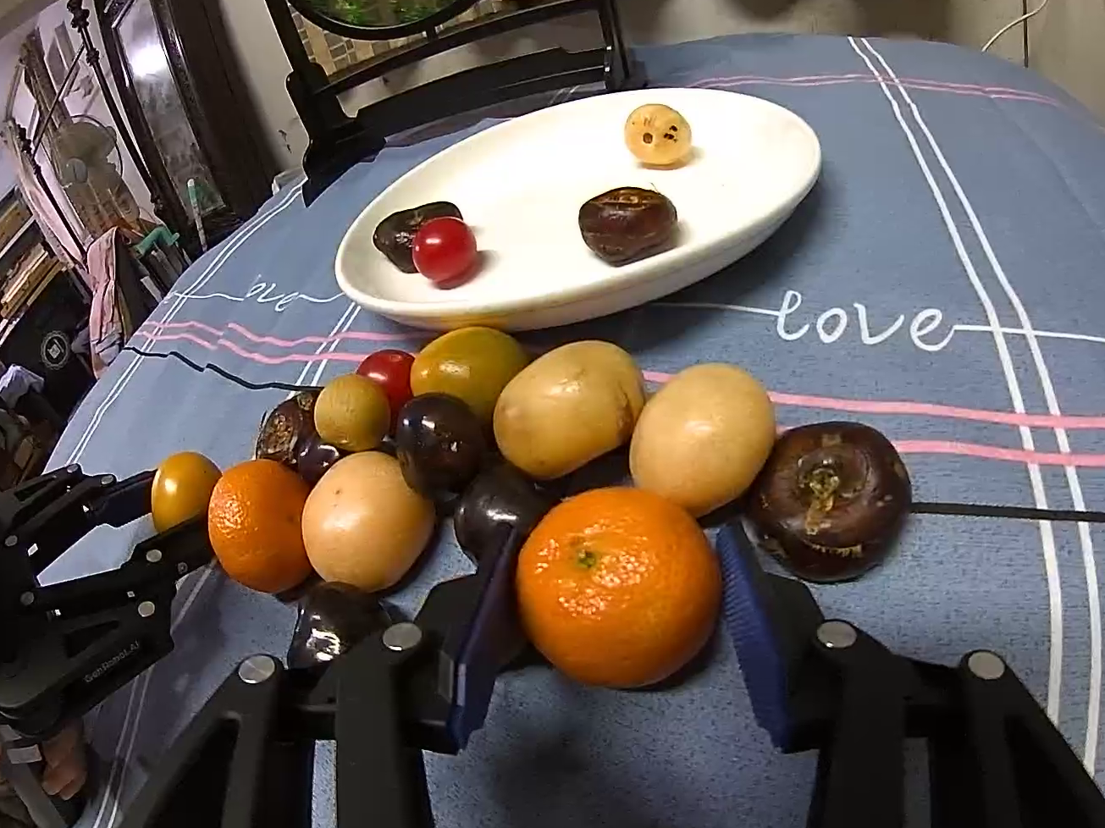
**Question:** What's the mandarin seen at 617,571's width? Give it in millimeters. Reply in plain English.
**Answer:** About 43 millimeters across.

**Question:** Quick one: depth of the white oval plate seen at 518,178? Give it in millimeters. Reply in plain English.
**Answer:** 316 millimeters, roughly.

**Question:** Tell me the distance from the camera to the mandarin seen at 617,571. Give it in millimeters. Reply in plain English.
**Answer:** 98 millimeters.

